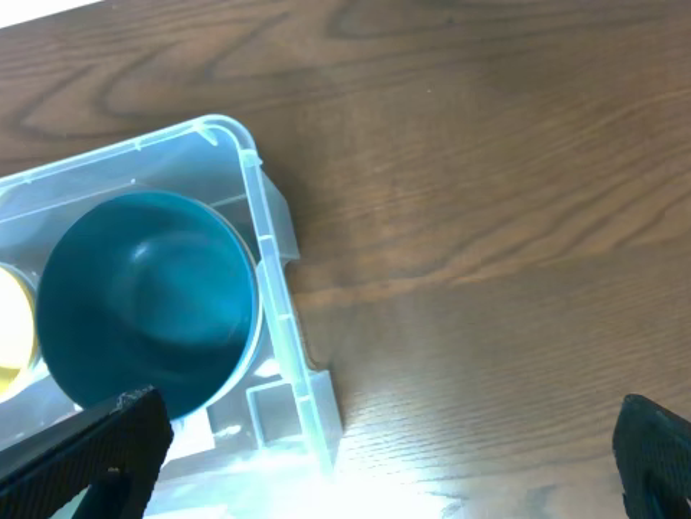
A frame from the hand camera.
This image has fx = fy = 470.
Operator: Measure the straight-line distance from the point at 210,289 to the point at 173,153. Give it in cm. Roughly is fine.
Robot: roughly 12 centimeters
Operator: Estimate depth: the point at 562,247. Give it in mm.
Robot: Depth: 389 millimeters.
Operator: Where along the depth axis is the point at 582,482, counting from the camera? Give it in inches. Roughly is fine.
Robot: Close to 15 inches.
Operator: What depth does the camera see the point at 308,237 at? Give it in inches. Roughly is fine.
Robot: The camera is 17 inches from the point at 308,237.
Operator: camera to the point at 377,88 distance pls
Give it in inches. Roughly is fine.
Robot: 17 inches.
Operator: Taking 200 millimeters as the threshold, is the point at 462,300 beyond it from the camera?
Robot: Yes
